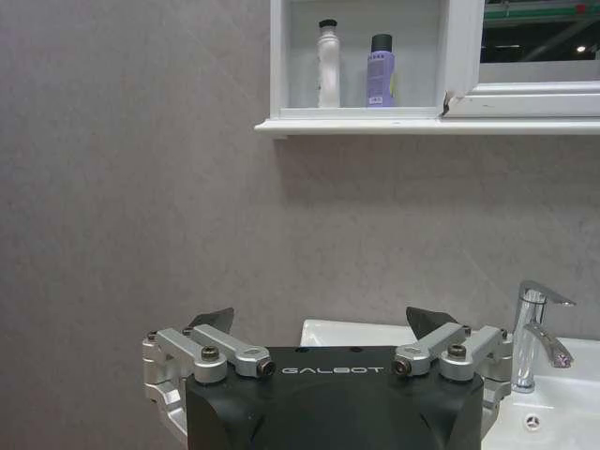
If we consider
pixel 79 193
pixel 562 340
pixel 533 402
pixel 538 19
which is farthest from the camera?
pixel 79 193

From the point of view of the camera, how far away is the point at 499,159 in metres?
0.658

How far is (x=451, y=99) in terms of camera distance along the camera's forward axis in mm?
553

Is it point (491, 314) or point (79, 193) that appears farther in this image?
point (79, 193)

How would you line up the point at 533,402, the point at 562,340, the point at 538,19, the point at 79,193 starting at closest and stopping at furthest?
the point at 538,19, the point at 533,402, the point at 562,340, the point at 79,193

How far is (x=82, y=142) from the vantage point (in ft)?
2.582

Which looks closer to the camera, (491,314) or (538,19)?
(538,19)

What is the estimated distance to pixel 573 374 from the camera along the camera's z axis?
2.181ft

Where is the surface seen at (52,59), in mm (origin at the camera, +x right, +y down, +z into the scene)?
(-530, -365, 770)

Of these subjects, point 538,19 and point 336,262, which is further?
point 336,262

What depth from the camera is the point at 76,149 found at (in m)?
0.792

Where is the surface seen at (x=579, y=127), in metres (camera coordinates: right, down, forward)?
(0.403, -0.152, 0.528)

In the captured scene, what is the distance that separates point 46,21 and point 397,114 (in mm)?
754

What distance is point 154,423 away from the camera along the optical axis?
87.2cm

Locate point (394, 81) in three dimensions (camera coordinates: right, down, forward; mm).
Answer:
(158, -259, 629)

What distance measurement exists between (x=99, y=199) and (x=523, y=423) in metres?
0.915

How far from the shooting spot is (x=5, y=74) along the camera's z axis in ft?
2.598

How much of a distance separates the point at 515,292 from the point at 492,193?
0.632 ft

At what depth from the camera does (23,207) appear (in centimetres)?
83.6

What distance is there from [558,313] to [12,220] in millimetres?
1182

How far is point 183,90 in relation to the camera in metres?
0.735

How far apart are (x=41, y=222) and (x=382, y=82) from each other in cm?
79.8

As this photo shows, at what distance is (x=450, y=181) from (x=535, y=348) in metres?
0.320
